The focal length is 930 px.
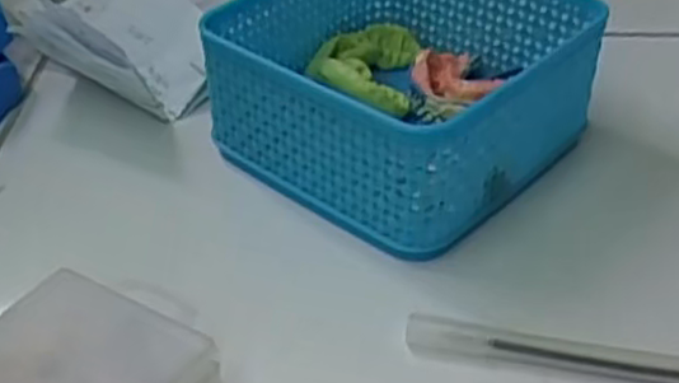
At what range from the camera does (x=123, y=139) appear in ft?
1.416

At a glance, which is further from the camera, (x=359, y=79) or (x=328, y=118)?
(x=359, y=79)

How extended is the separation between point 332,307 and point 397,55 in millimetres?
161

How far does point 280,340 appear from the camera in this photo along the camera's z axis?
0.332 m

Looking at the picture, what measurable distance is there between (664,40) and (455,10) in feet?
0.389

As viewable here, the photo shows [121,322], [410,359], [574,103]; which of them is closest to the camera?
[121,322]

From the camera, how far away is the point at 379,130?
33.4 centimetres

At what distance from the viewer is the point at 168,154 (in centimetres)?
42.4

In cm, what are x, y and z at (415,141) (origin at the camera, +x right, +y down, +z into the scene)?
(2.6, -1.7, 32.7)

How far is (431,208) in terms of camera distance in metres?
0.349

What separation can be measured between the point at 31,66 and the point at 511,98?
0.884ft

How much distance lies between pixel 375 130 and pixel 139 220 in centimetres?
11.1

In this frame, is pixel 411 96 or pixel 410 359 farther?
pixel 411 96

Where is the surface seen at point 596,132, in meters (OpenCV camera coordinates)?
(0.116, -0.026, 0.430)

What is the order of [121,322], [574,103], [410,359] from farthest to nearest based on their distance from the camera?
1. [574,103]
2. [410,359]
3. [121,322]

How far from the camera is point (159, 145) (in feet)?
1.405

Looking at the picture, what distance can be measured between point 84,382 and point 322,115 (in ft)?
0.442

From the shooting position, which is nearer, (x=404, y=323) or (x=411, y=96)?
(x=404, y=323)

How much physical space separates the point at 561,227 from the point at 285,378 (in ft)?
0.449

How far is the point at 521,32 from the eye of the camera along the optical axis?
0.433 meters

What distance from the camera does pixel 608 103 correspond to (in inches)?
17.55

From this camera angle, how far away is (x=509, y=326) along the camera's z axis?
0.330 meters

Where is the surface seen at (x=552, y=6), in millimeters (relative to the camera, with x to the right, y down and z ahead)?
(93, -80, 414)
